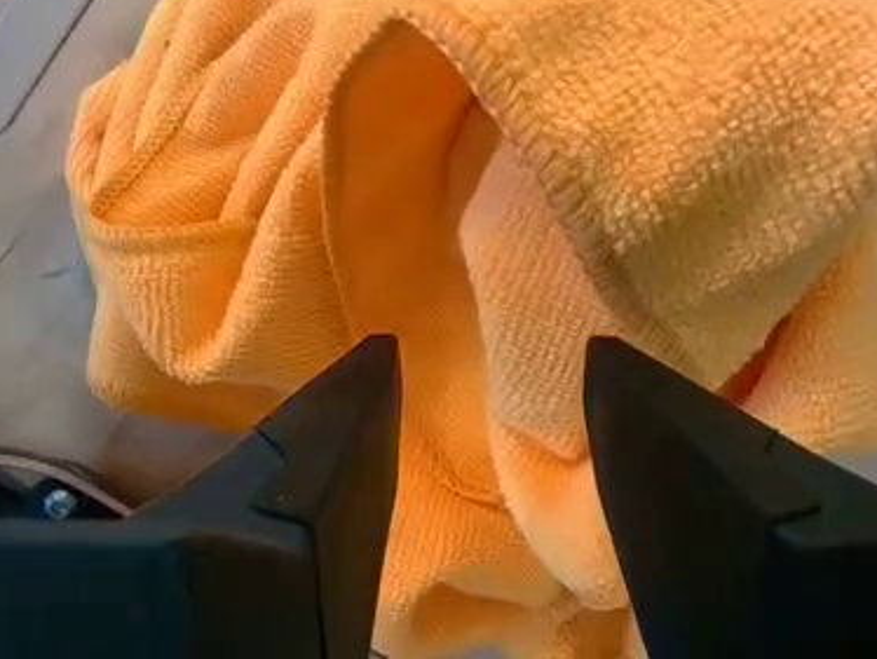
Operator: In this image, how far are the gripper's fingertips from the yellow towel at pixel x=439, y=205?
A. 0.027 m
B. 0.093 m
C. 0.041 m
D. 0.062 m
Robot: D
